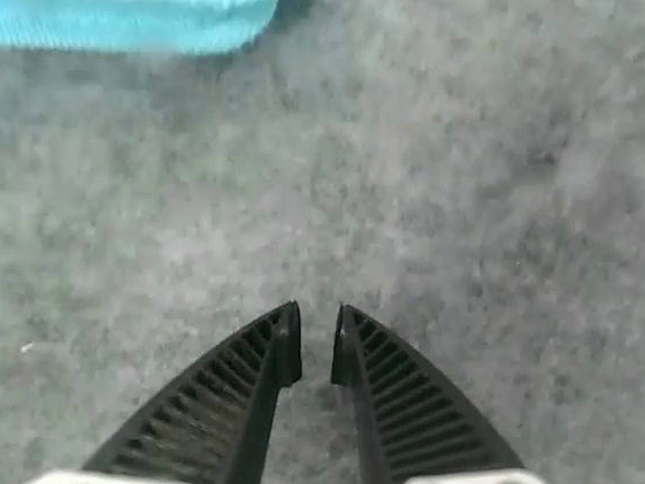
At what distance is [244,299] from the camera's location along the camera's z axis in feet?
0.46

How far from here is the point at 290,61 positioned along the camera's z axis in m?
0.15

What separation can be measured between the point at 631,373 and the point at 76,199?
15.9cm

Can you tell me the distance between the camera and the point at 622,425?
0.14 meters

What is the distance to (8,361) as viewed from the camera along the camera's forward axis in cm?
13.3

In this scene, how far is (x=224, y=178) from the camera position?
142 millimetres

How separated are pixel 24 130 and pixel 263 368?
0.304 feet

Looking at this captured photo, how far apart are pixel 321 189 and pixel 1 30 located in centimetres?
9.2

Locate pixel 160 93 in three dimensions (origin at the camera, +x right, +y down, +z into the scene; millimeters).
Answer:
(-44, -40, 144)

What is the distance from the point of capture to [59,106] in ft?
0.46

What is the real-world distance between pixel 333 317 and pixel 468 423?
0.184 feet

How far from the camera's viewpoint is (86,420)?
13.3 cm

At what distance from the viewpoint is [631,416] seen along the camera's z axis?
14.2cm

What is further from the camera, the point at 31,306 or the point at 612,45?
the point at 612,45

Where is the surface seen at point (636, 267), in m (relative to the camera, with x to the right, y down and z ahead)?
(0.091, 0.007, 0.147)

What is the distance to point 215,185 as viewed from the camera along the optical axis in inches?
5.58

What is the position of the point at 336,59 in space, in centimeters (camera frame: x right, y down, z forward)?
(0.4, -5.2, 14.9)

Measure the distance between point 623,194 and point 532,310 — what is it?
0.04m

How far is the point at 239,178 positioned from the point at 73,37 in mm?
57
